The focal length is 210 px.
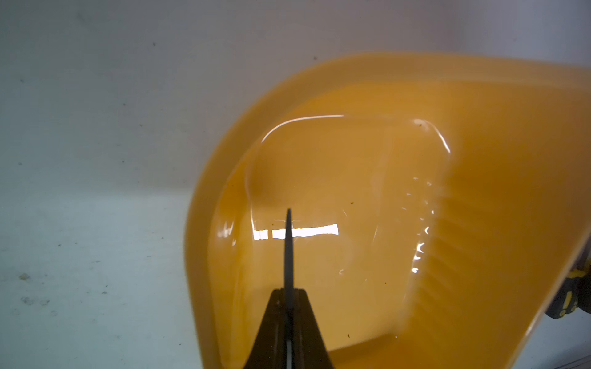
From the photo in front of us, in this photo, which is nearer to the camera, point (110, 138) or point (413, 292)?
point (110, 138)

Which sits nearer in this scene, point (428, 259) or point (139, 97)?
point (139, 97)

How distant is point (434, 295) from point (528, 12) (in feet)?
0.573

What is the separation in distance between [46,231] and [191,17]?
0.120m

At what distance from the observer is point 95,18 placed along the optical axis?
8.1cm

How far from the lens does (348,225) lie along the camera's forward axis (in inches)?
5.42

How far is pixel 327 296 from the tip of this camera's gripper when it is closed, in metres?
0.075

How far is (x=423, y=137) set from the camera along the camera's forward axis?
0.123m

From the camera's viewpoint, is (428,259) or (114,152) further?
(428,259)

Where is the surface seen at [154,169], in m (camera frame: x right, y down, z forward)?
(-0.069, -0.006, 0.104)

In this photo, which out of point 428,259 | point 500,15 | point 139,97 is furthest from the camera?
point 428,259

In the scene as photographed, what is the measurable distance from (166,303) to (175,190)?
7.5cm

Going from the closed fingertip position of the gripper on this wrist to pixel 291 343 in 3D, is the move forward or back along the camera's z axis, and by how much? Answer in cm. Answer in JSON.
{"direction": "back", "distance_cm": 2.5}

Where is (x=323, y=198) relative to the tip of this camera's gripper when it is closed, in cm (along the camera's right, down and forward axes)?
(1.9, -4.1, 3.1)

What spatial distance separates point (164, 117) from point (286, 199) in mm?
72

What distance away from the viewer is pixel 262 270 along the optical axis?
13.7 centimetres

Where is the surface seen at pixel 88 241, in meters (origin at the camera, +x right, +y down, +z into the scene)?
(-0.107, 0.030, 0.109)

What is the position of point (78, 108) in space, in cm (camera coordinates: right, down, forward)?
(-9.2, -3.0, 8.9)

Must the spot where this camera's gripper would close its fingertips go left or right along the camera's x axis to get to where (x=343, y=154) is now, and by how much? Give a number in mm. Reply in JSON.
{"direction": "right", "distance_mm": 29}

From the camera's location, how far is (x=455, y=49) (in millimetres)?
115

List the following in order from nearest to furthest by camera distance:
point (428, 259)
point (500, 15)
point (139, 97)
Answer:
1. point (139, 97)
2. point (500, 15)
3. point (428, 259)

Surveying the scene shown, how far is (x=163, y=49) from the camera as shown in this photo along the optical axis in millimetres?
89

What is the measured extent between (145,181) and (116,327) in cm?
9.7

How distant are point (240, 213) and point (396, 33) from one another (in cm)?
12.3

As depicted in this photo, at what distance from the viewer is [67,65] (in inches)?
3.30

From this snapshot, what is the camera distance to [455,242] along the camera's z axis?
0.443 ft

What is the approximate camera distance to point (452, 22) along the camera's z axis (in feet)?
0.365
